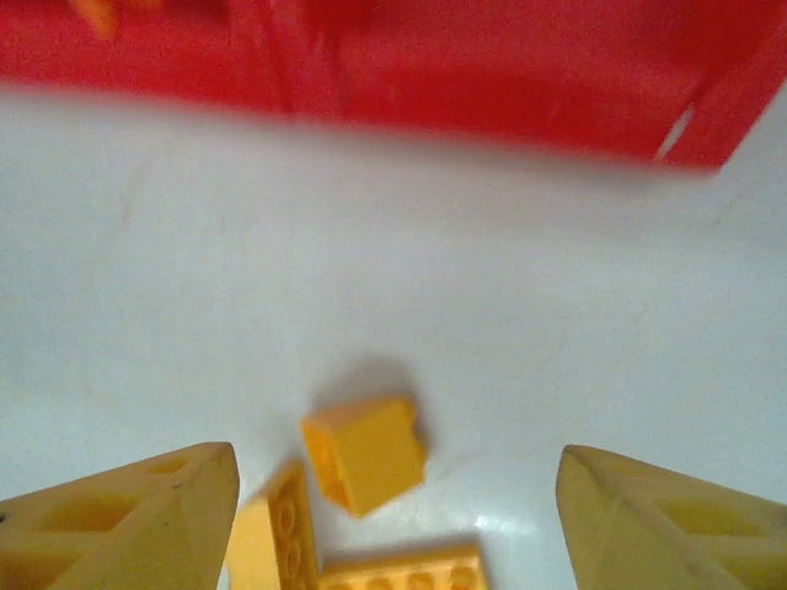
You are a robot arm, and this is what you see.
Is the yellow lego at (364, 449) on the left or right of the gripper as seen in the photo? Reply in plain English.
Horizontally, the yellow lego at (364, 449) is offset from the gripper to the left.
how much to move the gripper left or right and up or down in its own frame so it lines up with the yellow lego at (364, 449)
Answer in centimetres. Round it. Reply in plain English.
Aligning the claw with the yellow lego at (364, 449) in the end effector's frame takes 1 cm left and 4 cm down.
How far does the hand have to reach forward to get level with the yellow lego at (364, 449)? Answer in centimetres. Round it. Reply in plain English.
The gripper's remaining advance to be level with the yellow lego at (364, 449) is 5 cm.
